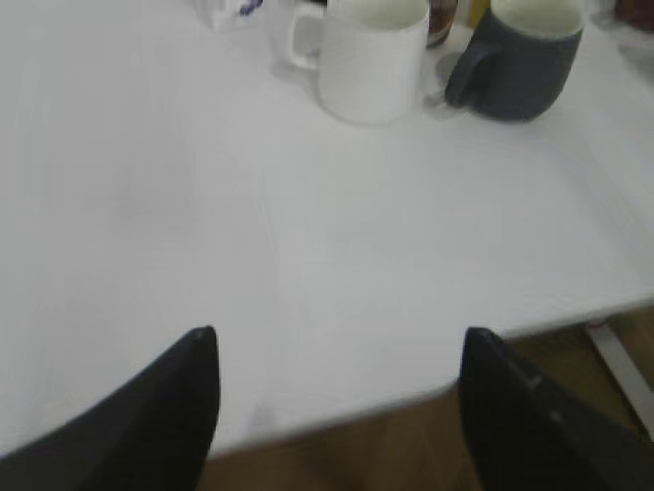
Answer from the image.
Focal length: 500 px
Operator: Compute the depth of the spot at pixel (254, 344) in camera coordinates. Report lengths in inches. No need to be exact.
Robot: 12
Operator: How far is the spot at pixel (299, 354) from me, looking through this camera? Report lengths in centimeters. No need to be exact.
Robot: 30
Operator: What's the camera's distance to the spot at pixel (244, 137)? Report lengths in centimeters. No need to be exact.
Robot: 42
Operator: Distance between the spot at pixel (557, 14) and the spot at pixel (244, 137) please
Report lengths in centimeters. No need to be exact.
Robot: 29
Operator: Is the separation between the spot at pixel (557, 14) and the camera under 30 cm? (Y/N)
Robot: N.
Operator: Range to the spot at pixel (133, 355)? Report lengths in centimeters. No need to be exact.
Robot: 30
